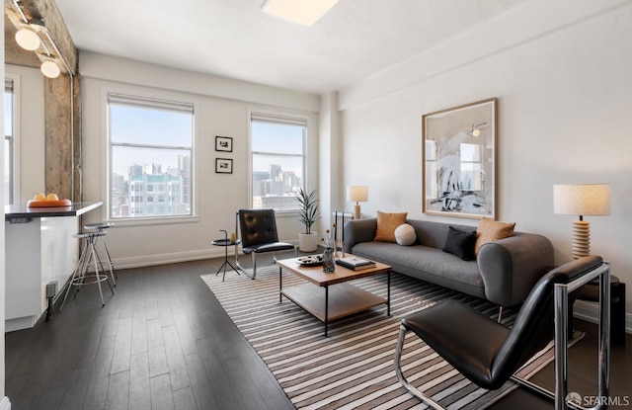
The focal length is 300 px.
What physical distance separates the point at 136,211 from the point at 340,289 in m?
3.42

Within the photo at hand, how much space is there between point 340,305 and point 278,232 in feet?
10.6

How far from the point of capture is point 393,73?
4.50 m

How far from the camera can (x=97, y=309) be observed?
9.47 feet

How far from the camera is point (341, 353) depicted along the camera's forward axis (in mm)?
2146

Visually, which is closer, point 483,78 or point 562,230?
point 562,230

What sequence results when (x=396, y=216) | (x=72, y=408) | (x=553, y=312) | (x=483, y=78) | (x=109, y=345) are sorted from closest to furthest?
(x=553, y=312) < (x=72, y=408) < (x=109, y=345) < (x=483, y=78) < (x=396, y=216)

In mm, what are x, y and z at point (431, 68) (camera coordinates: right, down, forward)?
(1505, -1782, 3939)

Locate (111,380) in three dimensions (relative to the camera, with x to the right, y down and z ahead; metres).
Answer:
(-1.24, 1.07, 1.83)

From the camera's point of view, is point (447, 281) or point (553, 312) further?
point (447, 281)

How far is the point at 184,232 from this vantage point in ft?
16.0

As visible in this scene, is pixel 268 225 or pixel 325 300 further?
pixel 268 225

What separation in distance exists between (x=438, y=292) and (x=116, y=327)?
3137mm

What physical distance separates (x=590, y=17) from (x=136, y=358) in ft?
14.8

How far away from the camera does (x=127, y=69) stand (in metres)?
4.34

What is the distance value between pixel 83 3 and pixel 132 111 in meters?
1.69

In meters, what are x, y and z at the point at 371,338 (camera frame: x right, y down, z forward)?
(0.43, 1.04, 2.35)

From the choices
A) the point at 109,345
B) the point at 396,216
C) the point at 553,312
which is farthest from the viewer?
the point at 396,216

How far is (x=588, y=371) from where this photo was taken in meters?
1.91

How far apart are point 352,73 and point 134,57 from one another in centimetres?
320

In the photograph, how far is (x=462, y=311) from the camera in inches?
73.0

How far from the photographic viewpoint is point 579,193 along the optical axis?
2.35m

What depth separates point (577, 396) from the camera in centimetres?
169
